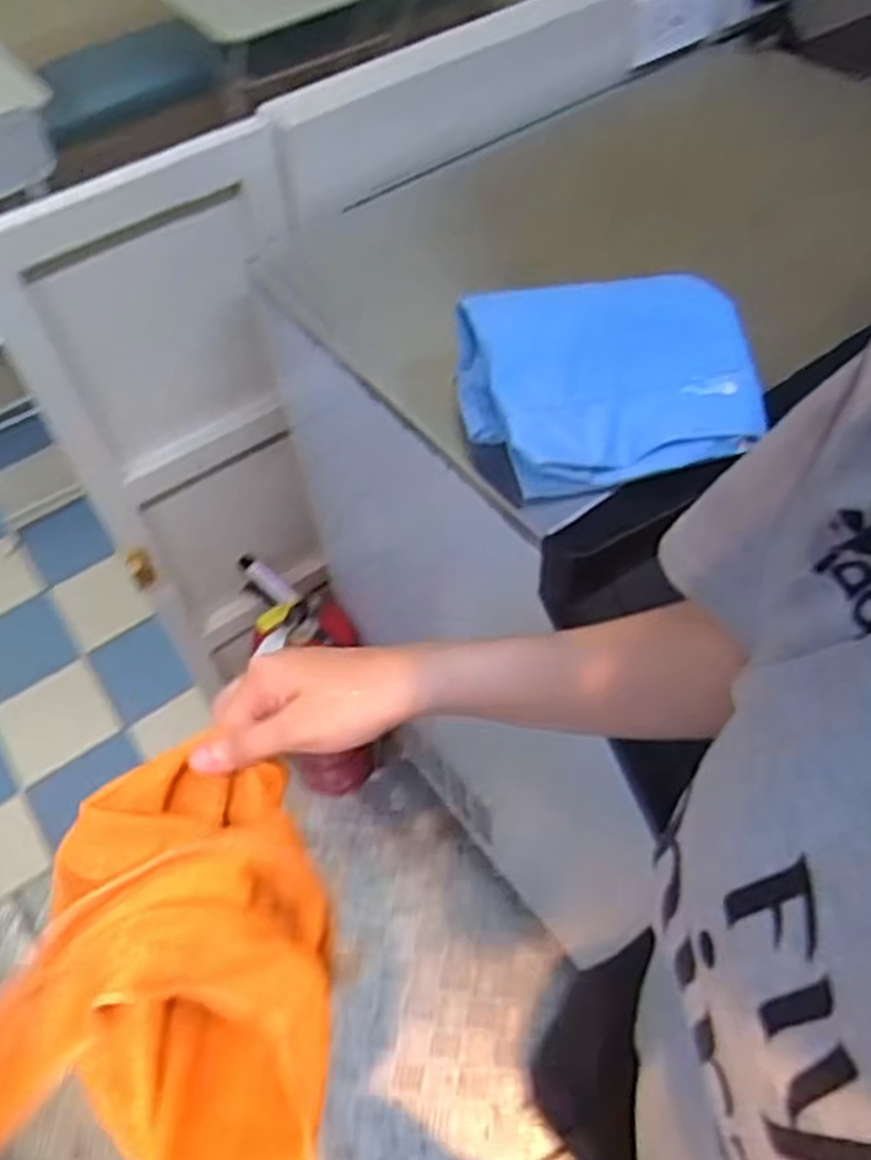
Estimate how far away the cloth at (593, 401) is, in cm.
62.8
